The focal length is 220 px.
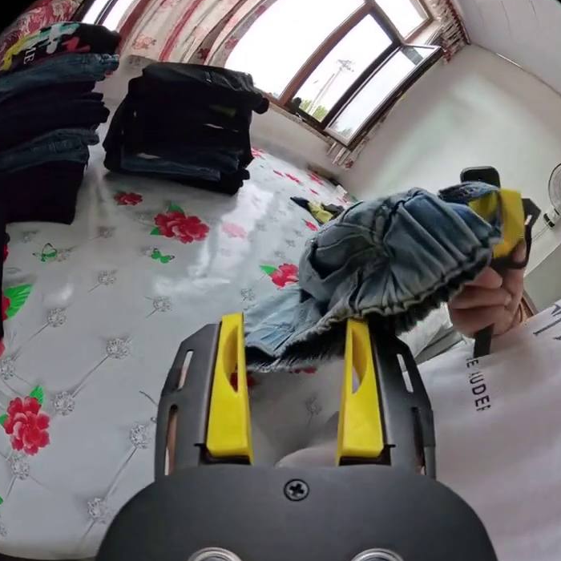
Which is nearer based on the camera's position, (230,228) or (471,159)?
(230,228)

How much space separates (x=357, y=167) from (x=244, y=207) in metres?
2.120

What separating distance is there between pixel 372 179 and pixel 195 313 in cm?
251.0

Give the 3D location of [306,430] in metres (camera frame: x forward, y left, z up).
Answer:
(0.332, -0.042, -0.258)

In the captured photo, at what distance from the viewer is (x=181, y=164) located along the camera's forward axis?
24.75 inches

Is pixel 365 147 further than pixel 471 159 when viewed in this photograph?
Yes

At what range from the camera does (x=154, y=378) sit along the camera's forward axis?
0.280m

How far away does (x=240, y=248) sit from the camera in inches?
24.44

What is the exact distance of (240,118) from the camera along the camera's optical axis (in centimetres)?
58.7

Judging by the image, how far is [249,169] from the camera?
1.191 meters

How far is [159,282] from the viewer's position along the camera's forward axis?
407mm

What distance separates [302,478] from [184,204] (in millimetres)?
720

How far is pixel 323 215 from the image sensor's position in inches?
46.21

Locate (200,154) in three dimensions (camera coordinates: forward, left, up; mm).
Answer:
(618, 244, 387)

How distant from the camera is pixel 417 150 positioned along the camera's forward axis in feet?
6.165

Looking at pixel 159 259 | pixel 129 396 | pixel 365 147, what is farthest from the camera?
pixel 365 147

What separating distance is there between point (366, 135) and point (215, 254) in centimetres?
205.0

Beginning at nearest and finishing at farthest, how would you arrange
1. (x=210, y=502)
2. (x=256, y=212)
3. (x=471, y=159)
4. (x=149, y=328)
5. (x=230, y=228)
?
(x=210, y=502), (x=149, y=328), (x=230, y=228), (x=256, y=212), (x=471, y=159)

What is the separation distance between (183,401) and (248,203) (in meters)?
0.860

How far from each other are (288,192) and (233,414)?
1.297 metres

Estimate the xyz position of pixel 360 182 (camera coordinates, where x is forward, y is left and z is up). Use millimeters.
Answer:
(2376, -879, 1146)

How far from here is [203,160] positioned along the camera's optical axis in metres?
0.641

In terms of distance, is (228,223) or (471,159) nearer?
(228,223)
